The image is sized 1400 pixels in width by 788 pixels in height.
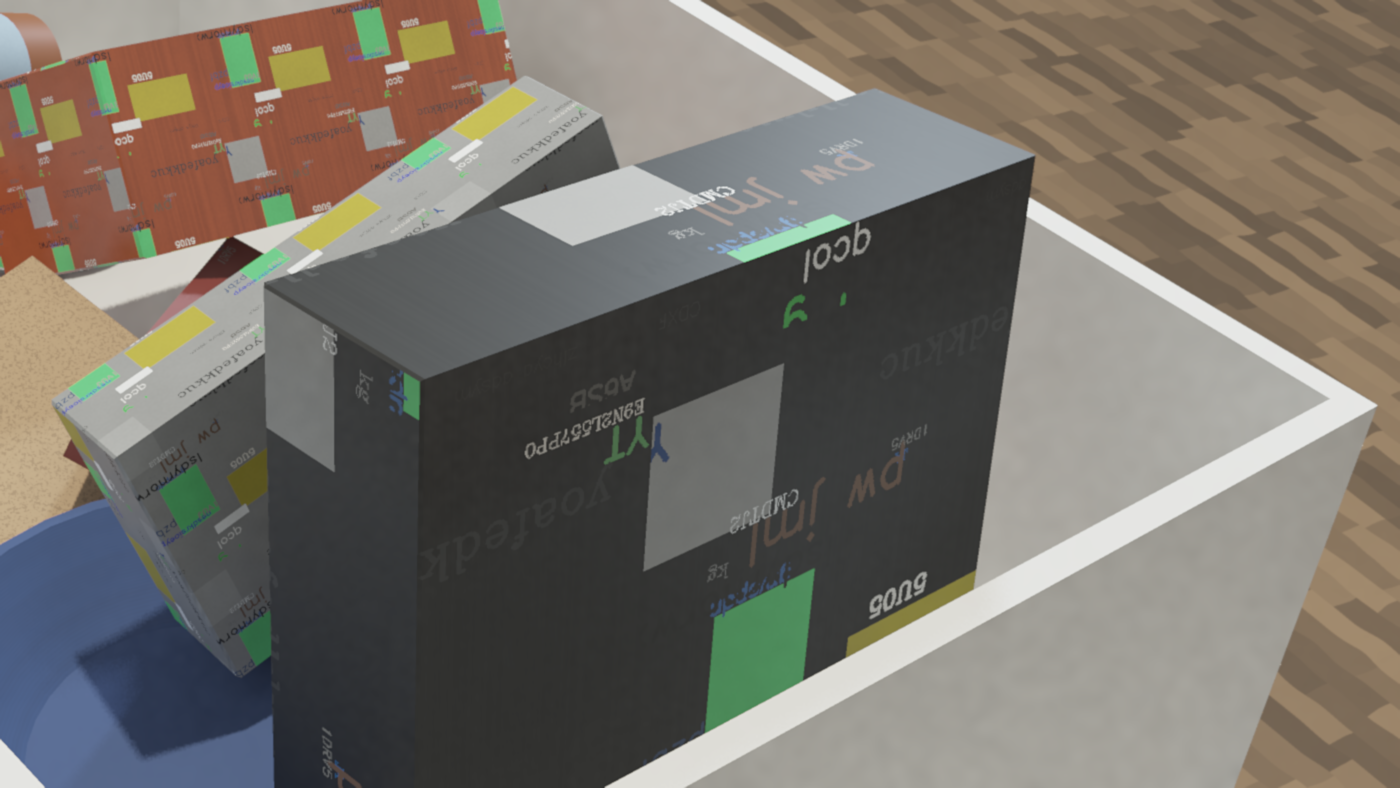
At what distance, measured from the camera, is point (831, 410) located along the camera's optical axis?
636mm

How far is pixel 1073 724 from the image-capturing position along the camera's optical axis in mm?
670

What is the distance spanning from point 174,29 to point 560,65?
265mm

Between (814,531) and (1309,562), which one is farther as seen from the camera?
(1309,562)

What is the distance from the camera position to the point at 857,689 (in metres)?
0.568

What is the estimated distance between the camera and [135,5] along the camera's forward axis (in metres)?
1.079

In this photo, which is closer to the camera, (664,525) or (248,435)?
(664,525)

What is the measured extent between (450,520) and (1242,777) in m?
1.474

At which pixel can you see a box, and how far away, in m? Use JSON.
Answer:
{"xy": [232, 126], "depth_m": 0.803}

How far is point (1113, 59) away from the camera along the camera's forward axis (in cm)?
298.2

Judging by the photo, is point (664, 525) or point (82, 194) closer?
point (664, 525)

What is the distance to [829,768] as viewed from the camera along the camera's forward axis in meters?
0.578

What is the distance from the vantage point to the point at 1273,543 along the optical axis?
0.706 metres

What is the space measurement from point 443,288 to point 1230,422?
11.08 inches

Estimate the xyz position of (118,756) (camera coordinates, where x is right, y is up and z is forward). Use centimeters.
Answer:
(-16.1, -10.0, 67.7)

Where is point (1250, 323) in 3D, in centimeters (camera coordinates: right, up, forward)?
(56.4, 7.2, 250.3)

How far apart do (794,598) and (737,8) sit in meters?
2.337

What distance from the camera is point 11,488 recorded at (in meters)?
0.736
